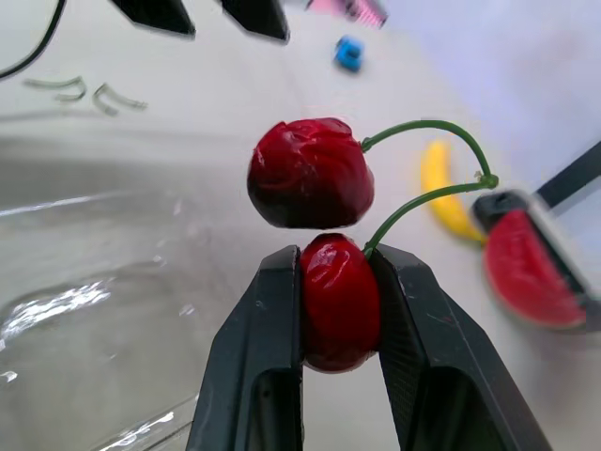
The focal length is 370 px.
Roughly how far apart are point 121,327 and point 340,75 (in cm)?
49.6

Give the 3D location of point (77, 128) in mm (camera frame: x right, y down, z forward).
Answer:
(-215, -93, 349)

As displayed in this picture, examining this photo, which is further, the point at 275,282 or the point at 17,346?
the point at 17,346

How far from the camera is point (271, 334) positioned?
6.2 cm

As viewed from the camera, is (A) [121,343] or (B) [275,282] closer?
(B) [275,282]

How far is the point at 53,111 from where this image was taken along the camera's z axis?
1.151 feet

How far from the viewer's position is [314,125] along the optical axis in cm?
8.2

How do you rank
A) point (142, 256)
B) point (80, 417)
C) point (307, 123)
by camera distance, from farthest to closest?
1. point (142, 256)
2. point (80, 417)
3. point (307, 123)

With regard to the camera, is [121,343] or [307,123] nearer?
[307,123]

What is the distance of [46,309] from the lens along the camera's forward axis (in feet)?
0.826

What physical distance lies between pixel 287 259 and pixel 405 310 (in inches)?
1.17

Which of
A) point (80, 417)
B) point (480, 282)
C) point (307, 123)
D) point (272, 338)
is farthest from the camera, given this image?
point (480, 282)

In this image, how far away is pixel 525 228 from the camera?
42.5cm

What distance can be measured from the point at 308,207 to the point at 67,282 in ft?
0.851

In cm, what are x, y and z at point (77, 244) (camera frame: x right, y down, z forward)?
(-17.5, 1.5, 28.5)

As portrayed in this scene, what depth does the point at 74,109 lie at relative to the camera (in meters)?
0.361

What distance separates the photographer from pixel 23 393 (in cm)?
22.2

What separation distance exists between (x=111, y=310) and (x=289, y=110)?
329 millimetres

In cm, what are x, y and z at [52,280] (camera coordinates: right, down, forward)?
(-18.1, 3.9, 26.3)

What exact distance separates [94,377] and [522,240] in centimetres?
43.7

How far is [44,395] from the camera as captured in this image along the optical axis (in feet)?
0.740

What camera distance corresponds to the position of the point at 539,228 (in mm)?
465
